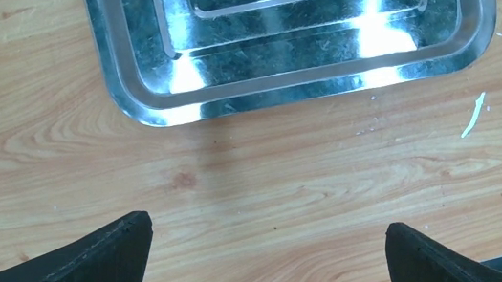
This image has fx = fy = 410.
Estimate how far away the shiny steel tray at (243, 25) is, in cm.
26.7
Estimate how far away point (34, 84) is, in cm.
27.6
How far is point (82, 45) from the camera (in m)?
0.272
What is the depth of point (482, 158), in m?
0.295
